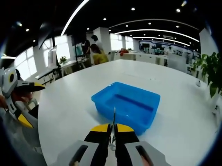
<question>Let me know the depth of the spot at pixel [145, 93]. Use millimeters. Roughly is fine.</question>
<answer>The camera is 207 mm from the spot at pixel [145, 93].</answer>
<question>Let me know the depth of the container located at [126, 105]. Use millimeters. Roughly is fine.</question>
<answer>The camera is 231 mm from the container located at [126, 105].</answer>
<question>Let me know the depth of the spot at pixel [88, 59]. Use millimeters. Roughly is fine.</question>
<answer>The camera is 2301 mm from the spot at pixel [88, 59].</answer>
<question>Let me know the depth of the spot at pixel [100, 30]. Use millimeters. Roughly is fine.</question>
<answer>The camera is 2967 mm from the spot at pixel [100, 30].</answer>
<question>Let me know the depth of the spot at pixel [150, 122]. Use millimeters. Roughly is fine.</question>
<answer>The camera is 115 mm from the spot at pixel [150, 122].</answer>
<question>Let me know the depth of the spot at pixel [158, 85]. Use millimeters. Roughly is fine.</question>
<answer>The camera is 330 mm from the spot at pixel [158, 85].</answer>
